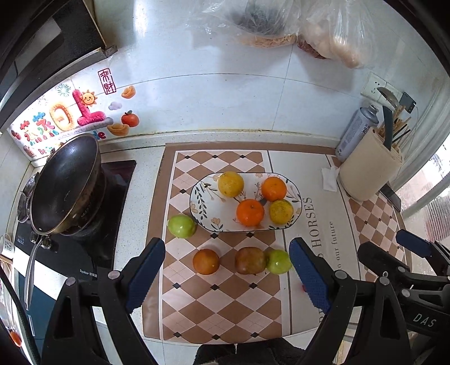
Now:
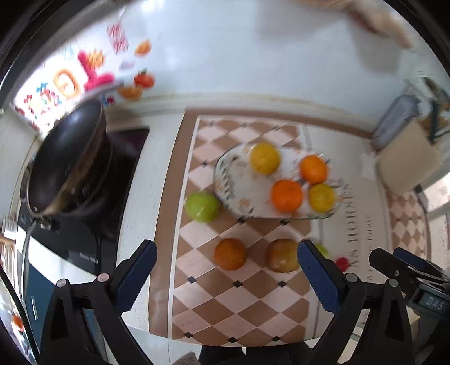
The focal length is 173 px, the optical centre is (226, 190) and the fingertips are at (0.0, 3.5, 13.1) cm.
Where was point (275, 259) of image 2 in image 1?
[241, 263]
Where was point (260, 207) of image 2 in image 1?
[228, 223]
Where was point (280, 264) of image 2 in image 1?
[245, 267]
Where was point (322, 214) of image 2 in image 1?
[281, 225]
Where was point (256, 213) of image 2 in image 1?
[225, 228]
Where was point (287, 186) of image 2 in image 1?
[248, 205]
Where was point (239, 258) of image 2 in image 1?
[212, 264]
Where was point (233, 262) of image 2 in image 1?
[208, 268]
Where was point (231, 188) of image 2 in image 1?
[204, 210]
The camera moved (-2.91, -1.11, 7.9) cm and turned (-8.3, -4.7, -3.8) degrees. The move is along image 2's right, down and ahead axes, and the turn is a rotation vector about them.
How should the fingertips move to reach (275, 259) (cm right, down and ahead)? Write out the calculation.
In image 1: (241, 263)
Lens distortion: too large to triangulate
Depth ~ 24.5 cm
Right of the camera ~ 7.6 cm
Down from the camera ~ 10.6 cm
Offset = (right, down, depth) - fingertips = (7.6, 10.6, 24.5) - (0.0, 3.5, 13.1) = (7.6, 7.1, 11.4) cm
Between the fingers? no
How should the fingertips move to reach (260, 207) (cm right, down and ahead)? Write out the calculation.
In image 1: (228, 223)
Lens distortion: too large to triangulate
Depth ~ 32.3 cm
Right of the camera ~ 6.5 cm
Down from the camera ~ 3.2 cm
Offset = (right, down, depth) - fingertips = (6.5, 3.2, 32.3) - (0.0, 3.5, 13.1) = (6.5, -0.3, 19.2) cm
Between the fingers? no
